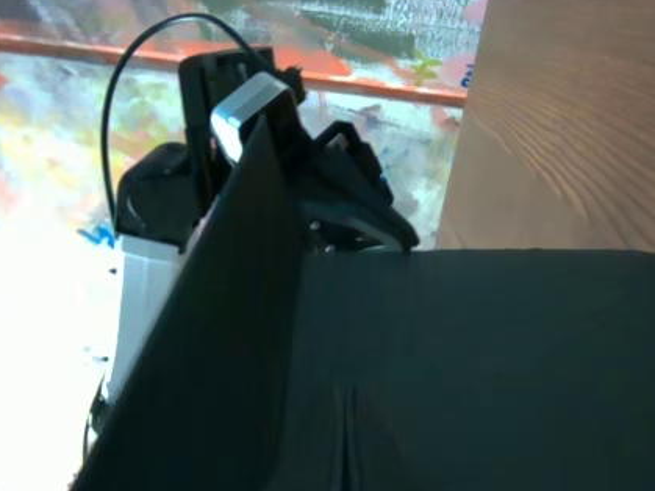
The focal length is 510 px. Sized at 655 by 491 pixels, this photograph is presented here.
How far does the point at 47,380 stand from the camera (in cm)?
167.0

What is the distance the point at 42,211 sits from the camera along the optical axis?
1391 millimetres

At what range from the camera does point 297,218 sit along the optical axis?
29.2 centimetres

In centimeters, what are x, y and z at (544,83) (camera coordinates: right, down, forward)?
(25.8, -19.2, 58.8)

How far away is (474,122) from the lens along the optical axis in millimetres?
856

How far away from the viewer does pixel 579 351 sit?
8.10 inches

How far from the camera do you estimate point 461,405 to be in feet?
0.59

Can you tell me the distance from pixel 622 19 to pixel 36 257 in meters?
1.51

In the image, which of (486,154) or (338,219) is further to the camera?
(486,154)

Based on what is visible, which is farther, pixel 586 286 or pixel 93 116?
pixel 93 116

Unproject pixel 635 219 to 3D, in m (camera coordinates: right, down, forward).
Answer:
(0.244, -0.020, 0.394)

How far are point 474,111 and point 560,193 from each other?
38.3cm

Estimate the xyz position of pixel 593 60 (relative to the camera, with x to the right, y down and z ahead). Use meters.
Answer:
(0.260, -0.181, 0.483)

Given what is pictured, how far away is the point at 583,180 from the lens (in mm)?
478

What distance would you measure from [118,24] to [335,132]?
104.2 cm

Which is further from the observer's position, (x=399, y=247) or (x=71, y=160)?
(x=71, y=160)

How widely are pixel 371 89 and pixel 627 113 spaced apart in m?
0.81

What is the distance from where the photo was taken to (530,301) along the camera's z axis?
0.768 ft

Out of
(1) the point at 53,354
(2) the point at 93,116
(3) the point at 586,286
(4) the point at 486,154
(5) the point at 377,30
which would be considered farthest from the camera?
(1) the point at 53,354

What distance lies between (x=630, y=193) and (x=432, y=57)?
817mm

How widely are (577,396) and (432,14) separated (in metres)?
1.07

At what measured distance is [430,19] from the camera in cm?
109.0

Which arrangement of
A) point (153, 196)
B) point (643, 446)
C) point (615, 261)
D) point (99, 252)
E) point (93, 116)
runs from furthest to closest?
point (99, 252), point (93, 116), point (153, 196), point (615, 261), point (643, 446)
